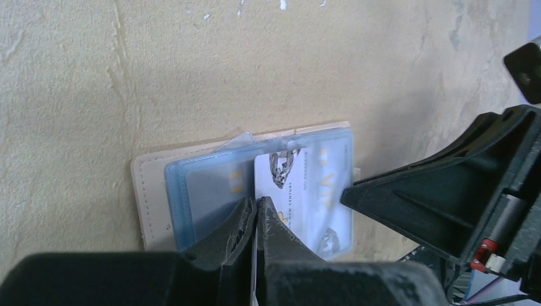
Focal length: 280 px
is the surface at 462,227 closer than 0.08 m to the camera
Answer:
no
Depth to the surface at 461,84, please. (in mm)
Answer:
359 mm
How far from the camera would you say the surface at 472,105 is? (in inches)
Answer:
15.5 in
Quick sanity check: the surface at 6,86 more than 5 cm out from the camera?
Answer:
yes
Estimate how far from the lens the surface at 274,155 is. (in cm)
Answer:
16.4 cm
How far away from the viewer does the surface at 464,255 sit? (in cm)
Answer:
16.4 cm
